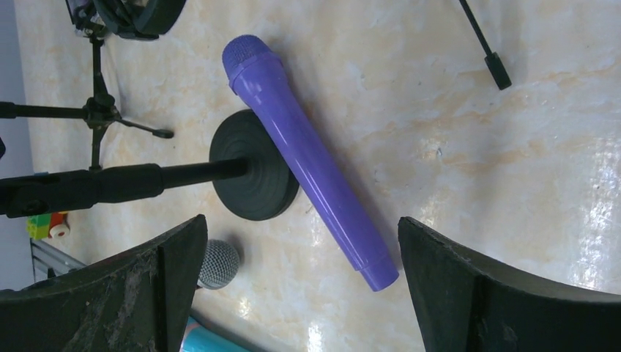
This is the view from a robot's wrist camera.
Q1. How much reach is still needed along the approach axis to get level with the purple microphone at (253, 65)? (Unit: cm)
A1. 15.0 centimeters

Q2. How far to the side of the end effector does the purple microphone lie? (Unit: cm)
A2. 4.2 centimeters left

